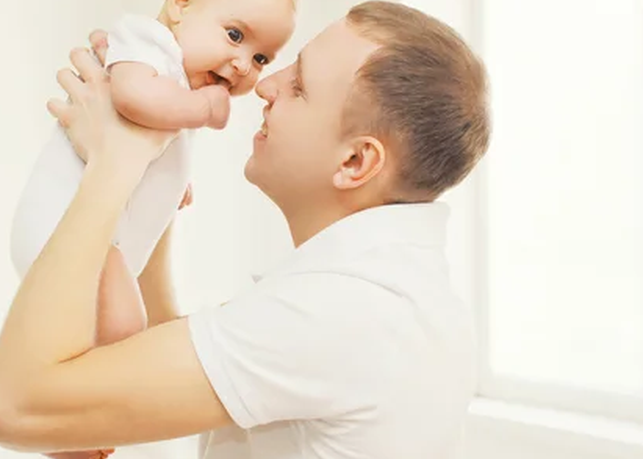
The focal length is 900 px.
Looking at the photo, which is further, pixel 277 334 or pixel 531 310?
pixel 531 310

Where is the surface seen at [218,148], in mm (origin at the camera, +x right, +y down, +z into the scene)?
(-273, -215, 2360)

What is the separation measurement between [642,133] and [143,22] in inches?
46.9

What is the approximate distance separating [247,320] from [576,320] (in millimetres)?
1327

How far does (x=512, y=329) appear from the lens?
87.6 inches

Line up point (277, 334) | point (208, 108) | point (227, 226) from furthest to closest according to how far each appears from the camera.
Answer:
point (227, 226) > point (208, 108) > point (277, 334)

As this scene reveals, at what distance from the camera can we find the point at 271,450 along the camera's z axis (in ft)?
3.51

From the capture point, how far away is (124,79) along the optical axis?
1160 millimetres

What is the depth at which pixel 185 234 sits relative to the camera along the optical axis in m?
2.35

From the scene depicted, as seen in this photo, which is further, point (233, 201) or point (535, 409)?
point (233, 201)

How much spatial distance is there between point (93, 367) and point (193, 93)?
1.31 feet

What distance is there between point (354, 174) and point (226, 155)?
4.28 feet

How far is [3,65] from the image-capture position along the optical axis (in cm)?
232

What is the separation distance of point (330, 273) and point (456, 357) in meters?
0.20

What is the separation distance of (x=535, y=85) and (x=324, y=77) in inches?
46.1

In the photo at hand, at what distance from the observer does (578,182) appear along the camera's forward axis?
209cm

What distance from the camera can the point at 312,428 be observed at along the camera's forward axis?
1.04 metres

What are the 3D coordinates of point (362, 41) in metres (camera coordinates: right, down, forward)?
(0.05, -0.23, 1.11)

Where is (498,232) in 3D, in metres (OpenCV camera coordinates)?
(0.43, 0.01, 2.25)

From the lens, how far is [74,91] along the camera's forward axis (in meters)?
1.23

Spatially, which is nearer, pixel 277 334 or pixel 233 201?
pixel 277 334

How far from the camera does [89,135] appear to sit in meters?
1.18

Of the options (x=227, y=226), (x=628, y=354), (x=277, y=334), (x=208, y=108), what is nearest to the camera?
(x=277, y=334)
